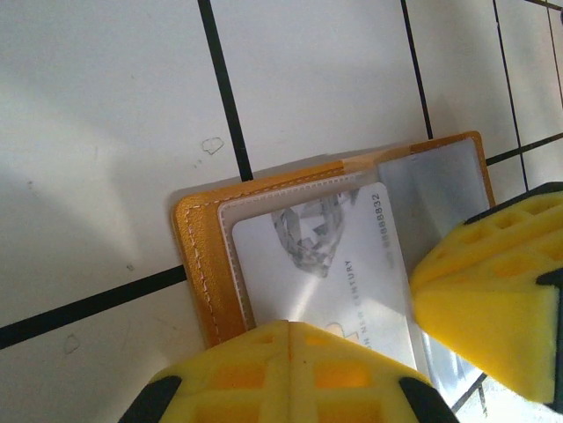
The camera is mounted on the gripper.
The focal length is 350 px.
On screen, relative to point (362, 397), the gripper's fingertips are higher.
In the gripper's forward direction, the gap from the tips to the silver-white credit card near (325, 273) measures 1.5 centimeters.
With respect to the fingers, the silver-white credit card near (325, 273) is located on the right.
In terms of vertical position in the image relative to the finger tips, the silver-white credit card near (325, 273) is further up.
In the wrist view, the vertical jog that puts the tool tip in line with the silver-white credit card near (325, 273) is 1.1 centimeters up.
